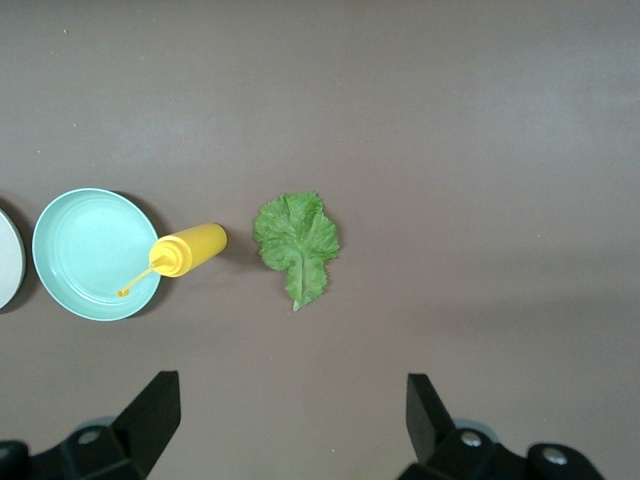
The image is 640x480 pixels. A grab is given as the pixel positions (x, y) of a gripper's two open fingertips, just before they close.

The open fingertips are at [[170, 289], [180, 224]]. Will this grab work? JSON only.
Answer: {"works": true}

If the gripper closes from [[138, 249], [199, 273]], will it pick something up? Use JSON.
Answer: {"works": true}

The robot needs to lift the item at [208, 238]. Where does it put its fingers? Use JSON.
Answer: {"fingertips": [[139, 241], [202, 269]]}

